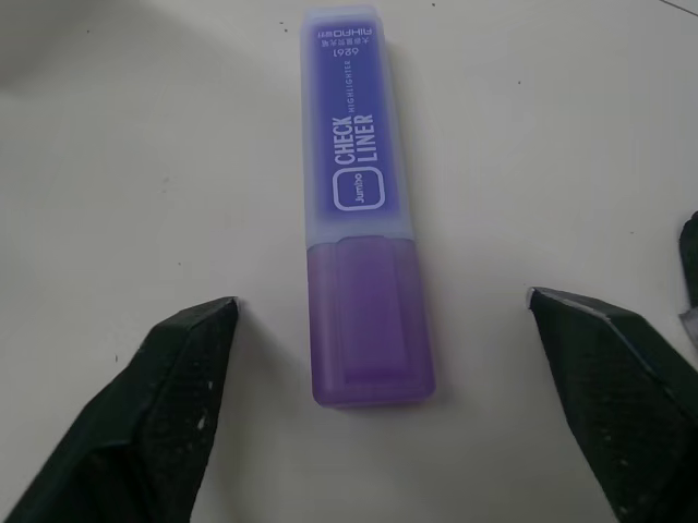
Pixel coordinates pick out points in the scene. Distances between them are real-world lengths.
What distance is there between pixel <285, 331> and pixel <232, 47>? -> It comes to 9.6 centimetres.
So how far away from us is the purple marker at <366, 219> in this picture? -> 9.4 centimetres from the camera.
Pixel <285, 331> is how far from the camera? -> Depth: 9.9 centimetres.
